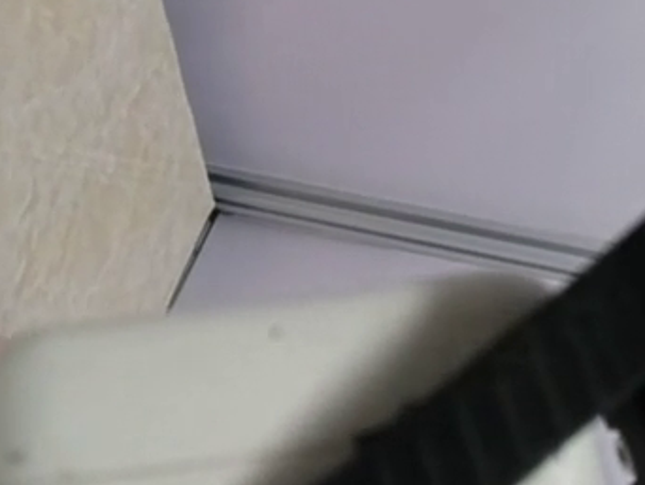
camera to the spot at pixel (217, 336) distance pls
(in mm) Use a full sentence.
The scene depth at the spot at pixel (217, 336) is 78 mm.
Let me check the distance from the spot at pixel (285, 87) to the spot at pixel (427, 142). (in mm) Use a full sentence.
Measured point to point, the spot at pixel (285, 87) and the spot at pixel (427, 142) are 126 mm apart.
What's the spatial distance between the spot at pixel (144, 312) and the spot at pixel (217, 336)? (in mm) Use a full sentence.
In the real scene, the spot at pixel (144, 312) and the spot at pixel (217, 336) are separated by 700 mm, point to point.
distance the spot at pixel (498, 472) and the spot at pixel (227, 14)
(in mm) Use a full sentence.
The direct distance between the spot at pixel (498, 472) and the spot at pixel (227, 14) works out to 691 mm.
